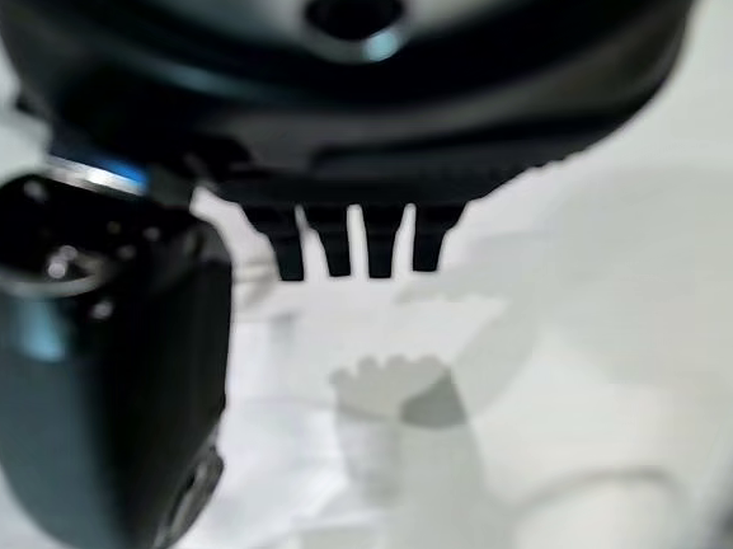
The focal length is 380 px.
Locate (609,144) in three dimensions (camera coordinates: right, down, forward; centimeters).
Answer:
(20.4, -10.9, 32.9)

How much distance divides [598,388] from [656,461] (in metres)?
0.046

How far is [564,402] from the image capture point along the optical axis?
232 mm

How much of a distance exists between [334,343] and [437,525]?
135 millimetres

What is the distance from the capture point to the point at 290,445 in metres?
0.264

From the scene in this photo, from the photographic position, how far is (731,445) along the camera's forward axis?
20.1 cm

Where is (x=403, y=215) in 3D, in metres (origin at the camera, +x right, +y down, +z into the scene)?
(0.012, -0.019, 0.122)

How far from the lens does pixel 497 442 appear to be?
225 millimetres

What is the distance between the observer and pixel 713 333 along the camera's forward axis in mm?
223

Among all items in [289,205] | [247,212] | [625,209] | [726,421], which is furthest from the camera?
[625,209]

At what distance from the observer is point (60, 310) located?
5.1 centimetres

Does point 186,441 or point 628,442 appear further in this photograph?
point 628,442

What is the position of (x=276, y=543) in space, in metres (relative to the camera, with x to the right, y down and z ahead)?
(-0.059, 0.175, 0.241)

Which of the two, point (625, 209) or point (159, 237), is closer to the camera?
point (159, 237)

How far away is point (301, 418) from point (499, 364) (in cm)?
14.4

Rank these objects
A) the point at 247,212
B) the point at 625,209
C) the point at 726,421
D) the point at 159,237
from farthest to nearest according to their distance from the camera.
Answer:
the point at 625,209 > the point at 726,421 > the point at 247,212 > the point at 159,237

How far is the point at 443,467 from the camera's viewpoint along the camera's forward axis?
0.226 meters

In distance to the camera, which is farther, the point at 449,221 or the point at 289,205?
the point at 449,221

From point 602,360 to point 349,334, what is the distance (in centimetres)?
16.9

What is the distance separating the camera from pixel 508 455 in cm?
22.0

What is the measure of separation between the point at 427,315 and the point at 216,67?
25.2 centimetres

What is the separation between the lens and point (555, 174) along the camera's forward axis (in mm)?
334

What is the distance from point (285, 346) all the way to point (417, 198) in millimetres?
245
